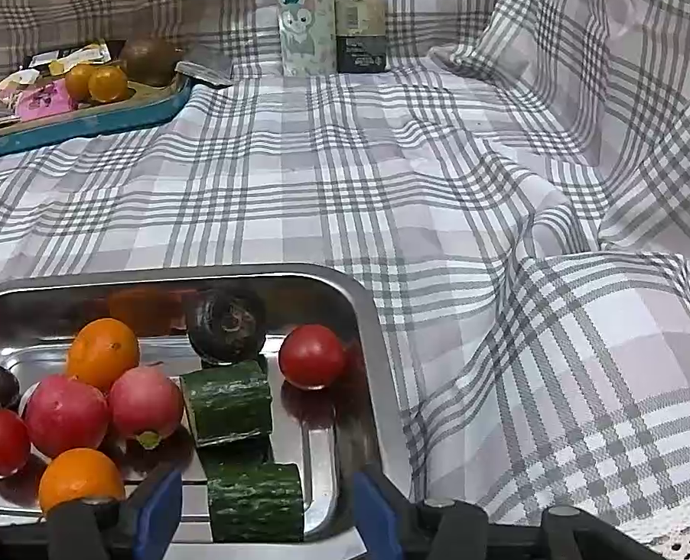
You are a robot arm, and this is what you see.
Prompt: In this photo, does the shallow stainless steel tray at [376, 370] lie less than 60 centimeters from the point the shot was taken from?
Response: Yes

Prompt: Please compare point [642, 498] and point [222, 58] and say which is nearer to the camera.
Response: I'd say point [642, 498].

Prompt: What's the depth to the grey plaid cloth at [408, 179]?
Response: Roughly 42.1 centimeters.

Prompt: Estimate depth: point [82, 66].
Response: Maybe 50.9 centimeters.

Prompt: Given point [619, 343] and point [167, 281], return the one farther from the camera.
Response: Point [167, 281] is the farther one.

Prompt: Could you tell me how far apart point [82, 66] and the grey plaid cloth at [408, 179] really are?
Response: I get 35.0 centimeters.

